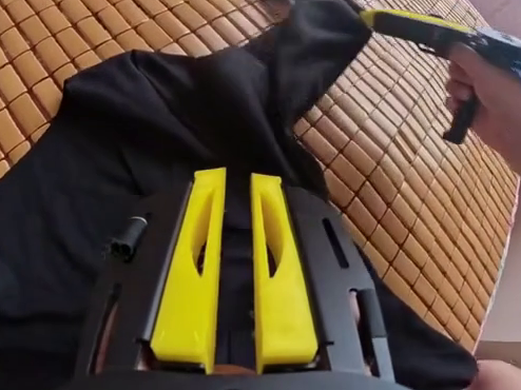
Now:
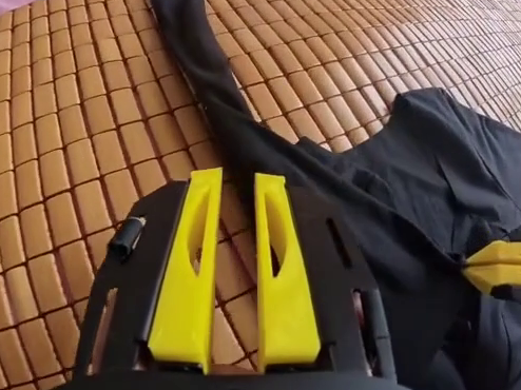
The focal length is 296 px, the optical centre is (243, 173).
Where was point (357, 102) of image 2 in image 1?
[19, 106]
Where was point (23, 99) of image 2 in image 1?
out of view
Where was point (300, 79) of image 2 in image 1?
out of view
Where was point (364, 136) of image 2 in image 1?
[21, 149]
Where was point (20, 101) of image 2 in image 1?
out of view
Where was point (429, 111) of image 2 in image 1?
[106, 85]
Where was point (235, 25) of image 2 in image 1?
out of view
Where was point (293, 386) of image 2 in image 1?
on the gripper
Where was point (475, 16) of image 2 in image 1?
out of view
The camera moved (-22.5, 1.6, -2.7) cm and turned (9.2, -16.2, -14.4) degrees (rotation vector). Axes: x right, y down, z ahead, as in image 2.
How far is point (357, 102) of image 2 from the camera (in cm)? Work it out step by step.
Same point in image 1: (19, 106)
Lens distortion: too large to triangulate
Depth by eye ≈ 28.6 cm
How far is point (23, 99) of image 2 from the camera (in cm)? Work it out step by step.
Same point in image 1: out of view, so can't triangulate
Depth by eye ≈ 23.0 cm
